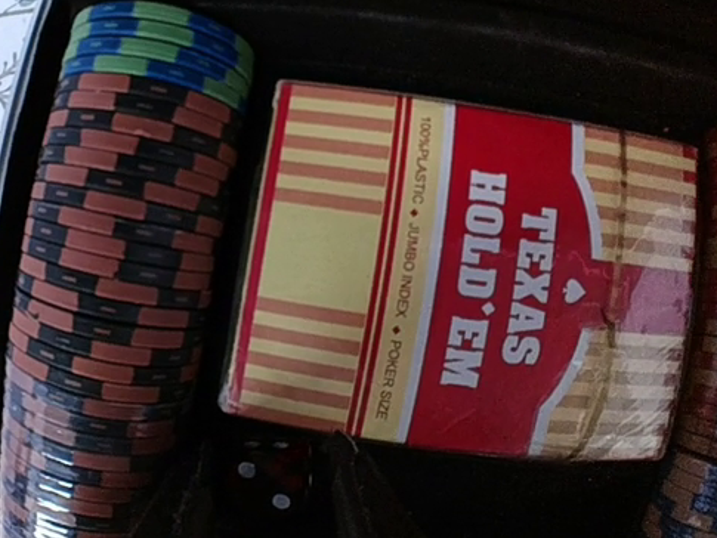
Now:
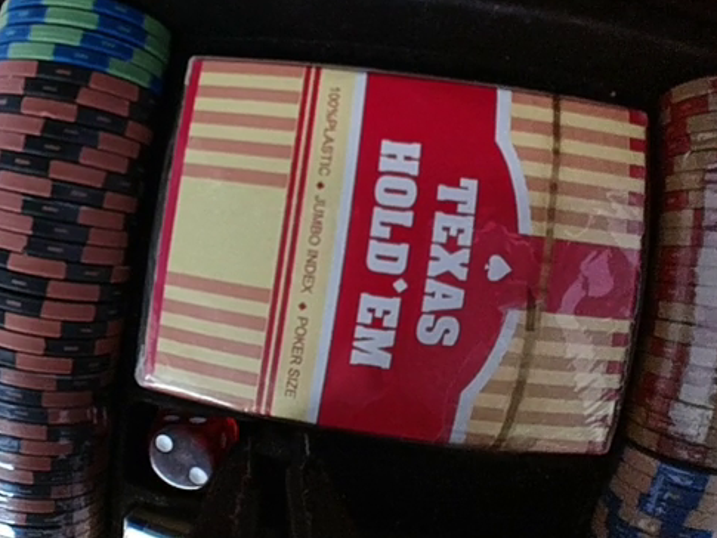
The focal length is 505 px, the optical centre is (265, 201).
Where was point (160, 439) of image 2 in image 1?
[242, 466]
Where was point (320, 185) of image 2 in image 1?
[413, 212]
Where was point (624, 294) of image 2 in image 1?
[679, 314]
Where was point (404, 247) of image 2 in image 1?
[492, 272]
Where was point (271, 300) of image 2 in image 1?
[365, 325]
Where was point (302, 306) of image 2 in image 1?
[396, 330]
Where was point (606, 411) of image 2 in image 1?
[663, 421]
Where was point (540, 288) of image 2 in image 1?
[610, 310]
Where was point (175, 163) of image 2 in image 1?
[265, 187]
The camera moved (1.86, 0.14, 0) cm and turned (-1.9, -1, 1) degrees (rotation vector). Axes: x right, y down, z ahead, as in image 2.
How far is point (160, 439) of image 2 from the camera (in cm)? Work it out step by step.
In image 1: (242, 466)
Lens distortion: too large to triangulate
Depth by eye: about 8.9 cm
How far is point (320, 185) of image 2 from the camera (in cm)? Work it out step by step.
In image 1: (413, 212)
Lens distortion: small
With the camera's turn undone = (413, 212) rotated by (1.9, 1, -1) degrees = (423, 193)
Shift in x = 423 - 320 = 103 px
Pixels from centre = 423 - 265 = 158 px
Depth = (focal length * move right - pixels from centre * move ahead) / shift = (505 * 1.86 - 158 * 0) / 103 = (939.3 - 0) / 103 = 939.3 / 103 = 9.1 cm
